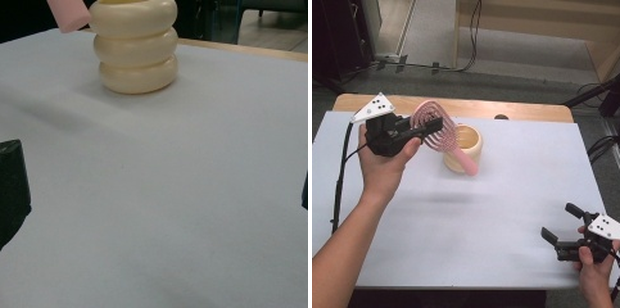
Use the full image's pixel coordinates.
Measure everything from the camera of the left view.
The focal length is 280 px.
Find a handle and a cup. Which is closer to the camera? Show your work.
Handle: pixel (68, 14), depth ≈ 24.4 cm
Cup: pixel (135, 44), depth ≈ 30.1 cm
Comparison: 24.4 < 30.1
Closer to the camera: handle
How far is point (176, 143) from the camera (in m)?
0.249
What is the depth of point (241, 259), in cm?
15.2
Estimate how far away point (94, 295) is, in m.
0.144
